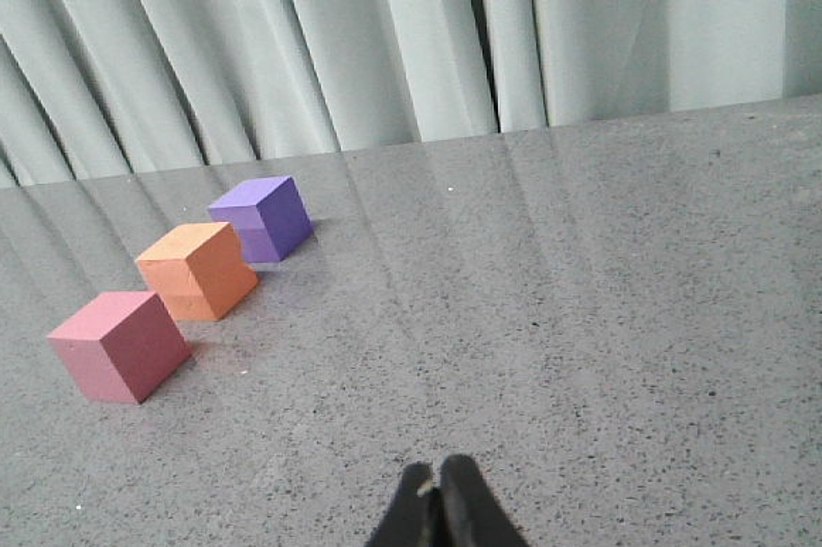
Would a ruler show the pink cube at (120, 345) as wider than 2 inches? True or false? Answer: true
